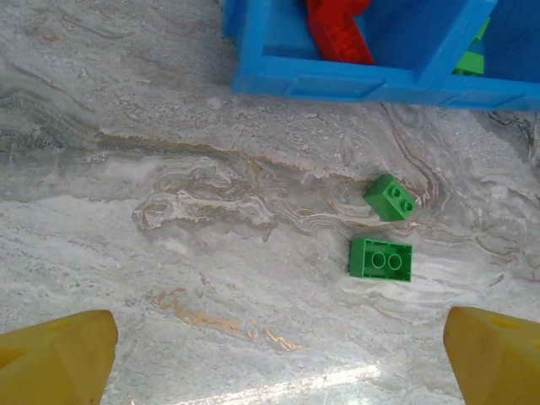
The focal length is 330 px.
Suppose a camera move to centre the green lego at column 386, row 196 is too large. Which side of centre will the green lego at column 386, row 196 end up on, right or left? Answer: left
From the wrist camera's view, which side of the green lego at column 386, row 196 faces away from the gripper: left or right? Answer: right
